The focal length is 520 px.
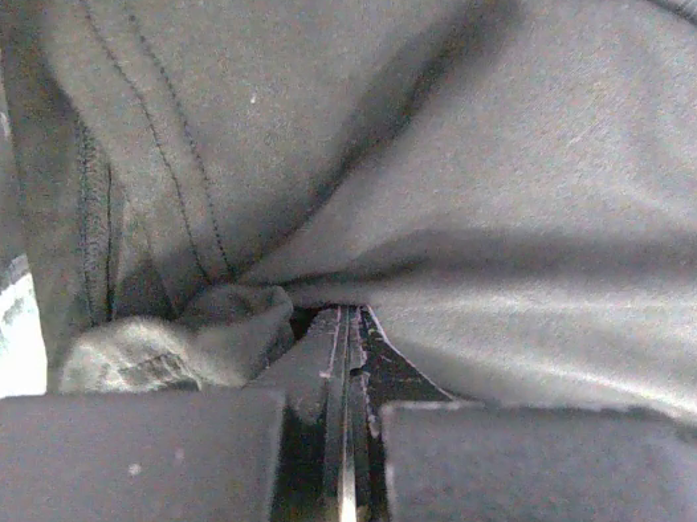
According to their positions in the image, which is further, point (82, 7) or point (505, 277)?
point (505, 277)

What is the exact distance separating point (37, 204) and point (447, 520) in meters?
0.12

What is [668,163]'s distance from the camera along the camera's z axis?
0.11 m

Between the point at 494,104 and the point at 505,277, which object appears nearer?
the point at 494,104

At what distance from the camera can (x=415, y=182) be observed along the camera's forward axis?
0.357 ft

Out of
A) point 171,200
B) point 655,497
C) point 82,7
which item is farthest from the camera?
point 171,200

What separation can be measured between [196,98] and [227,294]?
4.7cm

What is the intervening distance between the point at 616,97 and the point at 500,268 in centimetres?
4.4

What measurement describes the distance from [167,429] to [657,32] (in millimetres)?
106

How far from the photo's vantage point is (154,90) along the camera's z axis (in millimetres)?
104

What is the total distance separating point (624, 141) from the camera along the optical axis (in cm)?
10.5

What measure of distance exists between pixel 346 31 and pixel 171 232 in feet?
0.19

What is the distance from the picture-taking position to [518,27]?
0.299 feet

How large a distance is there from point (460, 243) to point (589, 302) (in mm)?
40

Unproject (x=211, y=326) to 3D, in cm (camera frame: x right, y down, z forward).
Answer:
(-3.4, 1.6, 12.9)

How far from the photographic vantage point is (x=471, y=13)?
0.09 metres

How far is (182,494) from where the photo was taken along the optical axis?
3.0 centimetres

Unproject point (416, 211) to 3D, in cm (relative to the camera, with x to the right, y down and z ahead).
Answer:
(1.5, -1.1, 11.4)

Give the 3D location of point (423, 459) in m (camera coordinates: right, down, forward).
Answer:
(0.004, 0.012, 0.031)

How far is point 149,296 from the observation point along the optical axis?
0.13 meters

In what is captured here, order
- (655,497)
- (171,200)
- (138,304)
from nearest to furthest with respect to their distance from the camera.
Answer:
(655,497)
(171,200)
(138,304)

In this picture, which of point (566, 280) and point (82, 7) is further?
point (566, 280)

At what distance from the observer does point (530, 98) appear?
0.10m
